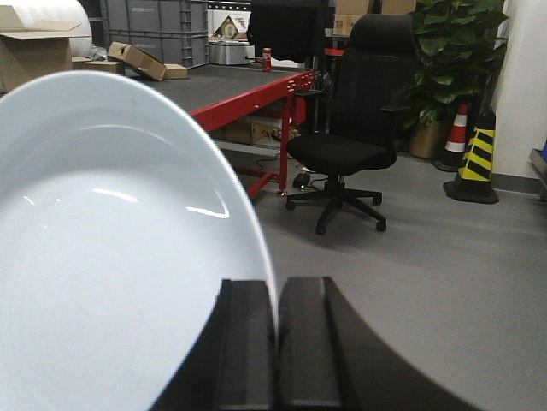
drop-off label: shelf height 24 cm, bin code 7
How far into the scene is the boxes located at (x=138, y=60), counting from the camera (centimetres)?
215 cm.

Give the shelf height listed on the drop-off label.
24 cm

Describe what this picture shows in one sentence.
A large, smooth white bowl-like object fills the left foreground beside dark gripper fingers, with a black office chair, a red-framed table, cardboard boxes, traffic cones and a leafy plant in the room behind.

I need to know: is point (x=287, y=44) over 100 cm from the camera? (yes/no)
Yes.

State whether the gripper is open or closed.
Closed, or nearly so

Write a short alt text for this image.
White dish-like object up close in a workshop

